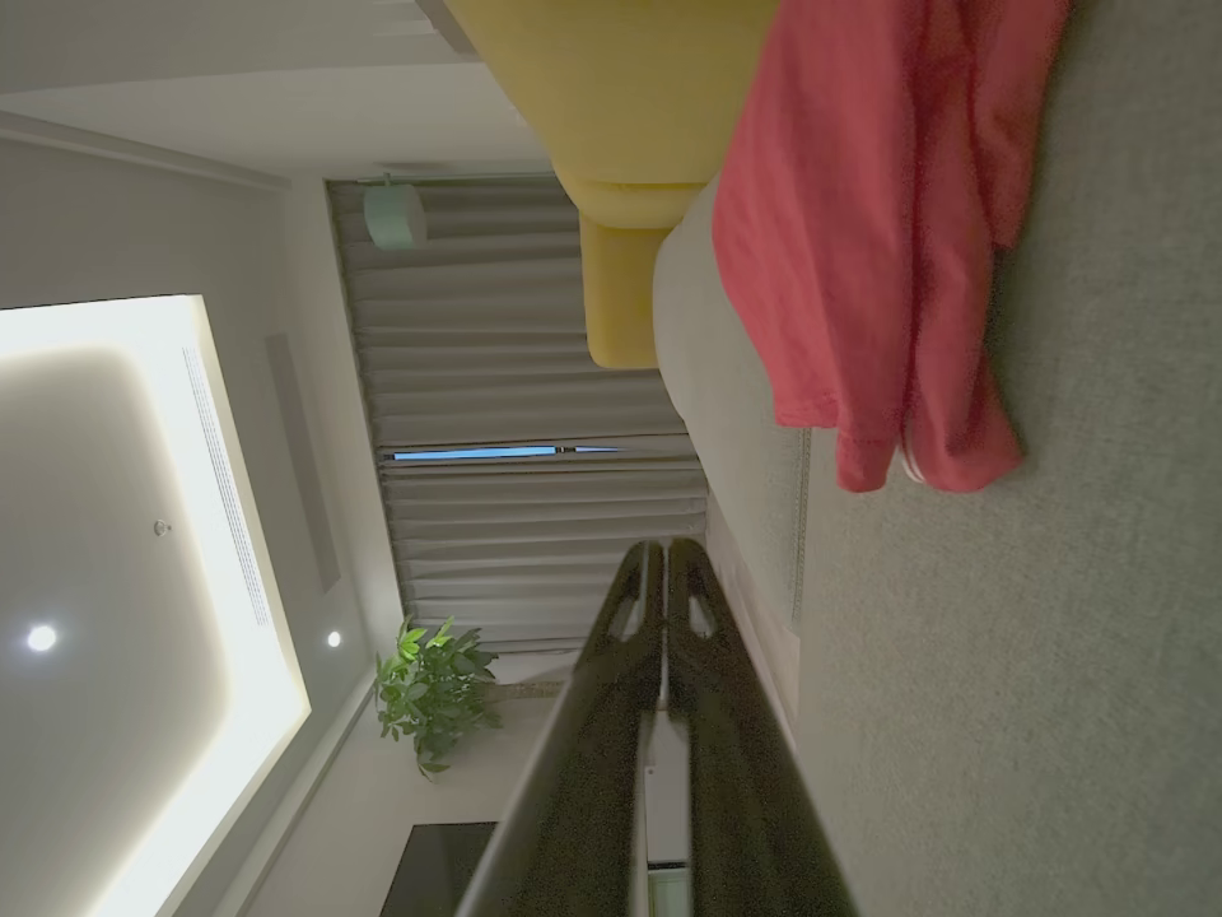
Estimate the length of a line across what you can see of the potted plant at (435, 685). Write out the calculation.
Real span ≈ 74.5 cm
Endpoints: (431, 633), (442, 771)
Span in pixels = √((442 - 431)² + (771 - 633)²) = 138 px
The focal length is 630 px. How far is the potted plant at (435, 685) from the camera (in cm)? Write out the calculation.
Distance = focal length × real span / span in pixels = 630 × 74.5 / 138 = 340.1 cm
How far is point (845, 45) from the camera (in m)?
0.18
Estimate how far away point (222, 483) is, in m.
2.94
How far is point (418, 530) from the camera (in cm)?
397.1
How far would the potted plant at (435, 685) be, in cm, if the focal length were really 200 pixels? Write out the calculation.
Distance = focal length × real span / span in pixels = 200 × 74.5 / 138 = 108.0 cm
